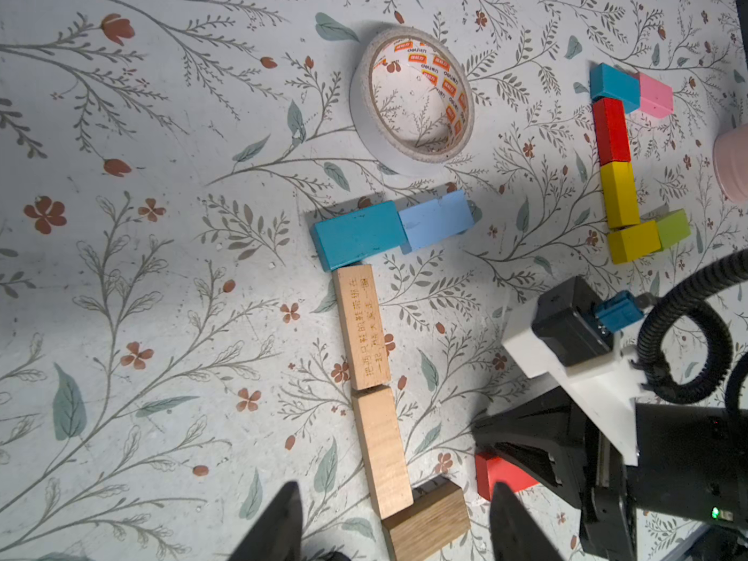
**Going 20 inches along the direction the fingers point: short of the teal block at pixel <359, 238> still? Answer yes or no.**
No.

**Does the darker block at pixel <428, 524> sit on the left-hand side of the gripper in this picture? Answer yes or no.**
No.

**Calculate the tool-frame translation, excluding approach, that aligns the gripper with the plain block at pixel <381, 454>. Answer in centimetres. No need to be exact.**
Left 1 centimetre and down 10 centimetres.

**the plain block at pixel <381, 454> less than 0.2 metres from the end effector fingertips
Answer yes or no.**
Yes.

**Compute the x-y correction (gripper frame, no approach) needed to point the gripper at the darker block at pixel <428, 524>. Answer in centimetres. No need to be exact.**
Right 2 centimetres and down 15 centimetres.

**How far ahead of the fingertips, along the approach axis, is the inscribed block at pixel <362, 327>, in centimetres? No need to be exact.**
14 centimetres.

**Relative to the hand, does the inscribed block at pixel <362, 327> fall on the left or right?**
Left.

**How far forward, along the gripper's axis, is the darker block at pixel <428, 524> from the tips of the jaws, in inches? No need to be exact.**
3 inches.

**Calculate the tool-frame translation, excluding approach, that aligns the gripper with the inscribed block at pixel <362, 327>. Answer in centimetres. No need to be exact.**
Left 2 centimetres and down 3 centimetres.

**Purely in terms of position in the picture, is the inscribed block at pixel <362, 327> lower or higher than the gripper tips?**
In the picture, the inscribed block at pixel <362, 327> appears higher than the gripper tips.

